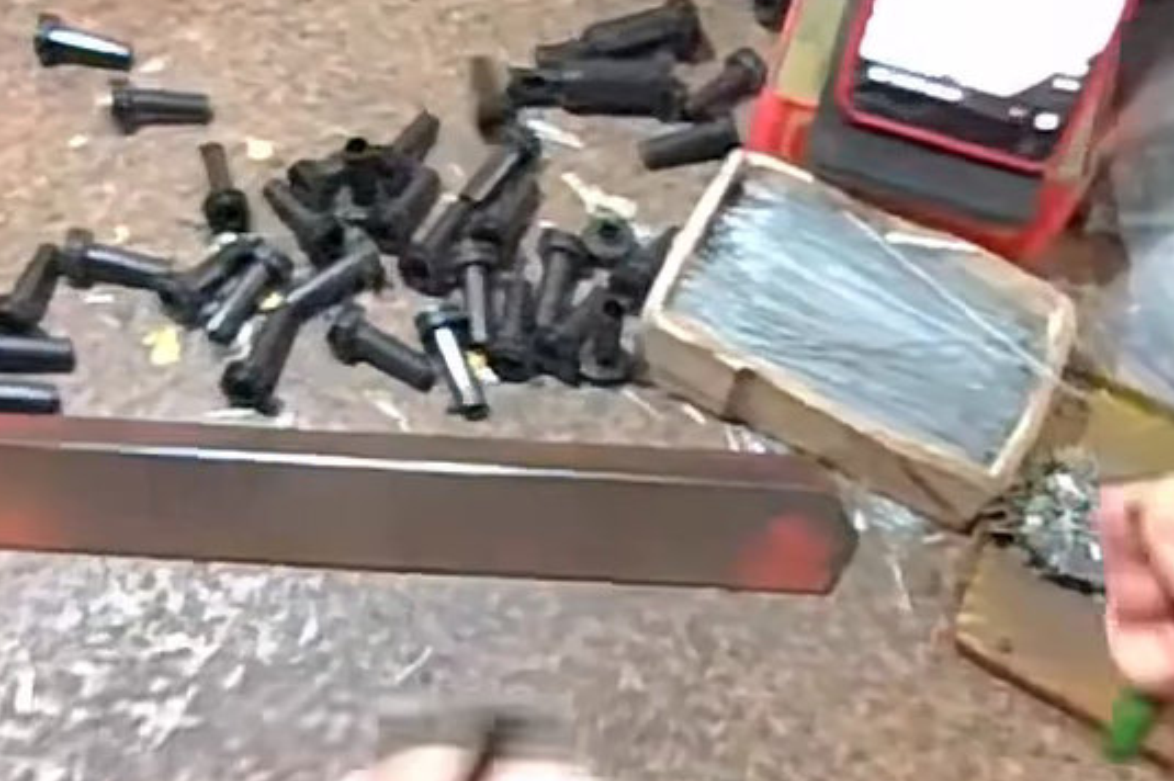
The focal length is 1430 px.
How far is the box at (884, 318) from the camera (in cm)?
49.5
